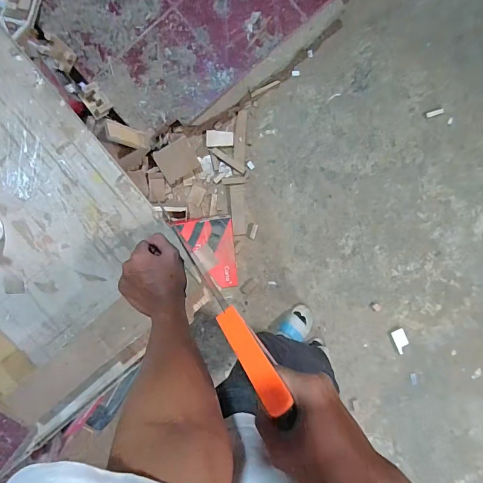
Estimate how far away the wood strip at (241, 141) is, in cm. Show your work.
Endpoints: (244, 110), (241, 172)
Physical span ≈ 22.6 cm
Span in pixels = √((244 - 241)² + (172 - 110)²) = 62 px
Focal length ≈ 340 px
Distance from the camera = focal length × physical span / span in pixels = 340 × 22.6 / 62 = 123.9 cm
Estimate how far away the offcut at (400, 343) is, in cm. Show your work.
Endpoints: (393, 331), (402, 354)
Physical span ≈ 9.8 cm
Span in pixels = √((402 - 393)² + (354 - 331)²) = 25 px
Distance from the camera = focal length × physical span / span in pixels = 340 × 9.8 / 25 = 133.3 cm
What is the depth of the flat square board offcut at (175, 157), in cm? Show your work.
Endpoints: (160, 170), (195, 150)
Physical span ≈ 14.3 cm
Span in pixels = √((195 - 160)² + (170 - 150)²) = 40 px
Distance from the camera = focal length × physical span / span in pixels = 340 × 14.3 / 40 = 121.5 cm
